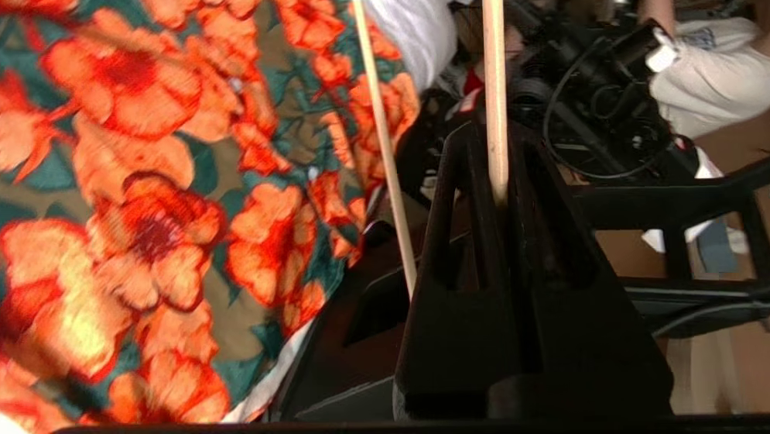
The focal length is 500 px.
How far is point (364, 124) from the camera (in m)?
0.566
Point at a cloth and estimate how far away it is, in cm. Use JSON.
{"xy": [723, 82], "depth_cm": 133.2}
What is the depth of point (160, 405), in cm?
32.7
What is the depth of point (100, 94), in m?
0.349
